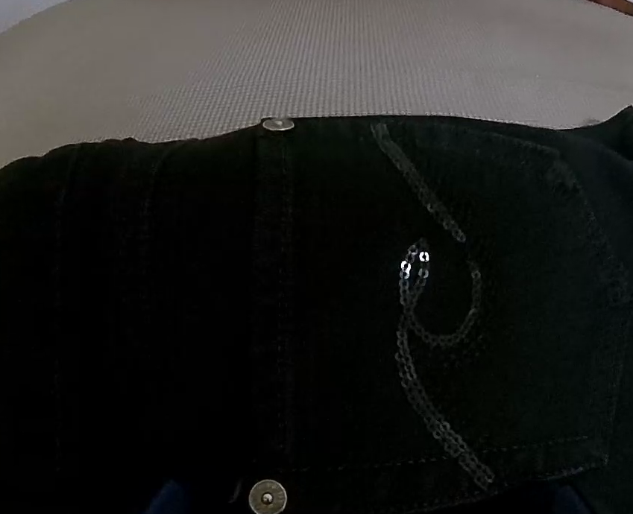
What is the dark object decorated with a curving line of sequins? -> It is a black garment with stitched seams.
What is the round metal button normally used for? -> Fastening clothing
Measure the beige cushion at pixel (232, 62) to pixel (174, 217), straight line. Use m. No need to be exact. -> 0.19 m
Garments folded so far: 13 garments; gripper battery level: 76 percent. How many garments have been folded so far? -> 13 garments
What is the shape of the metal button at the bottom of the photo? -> The metal button is round.
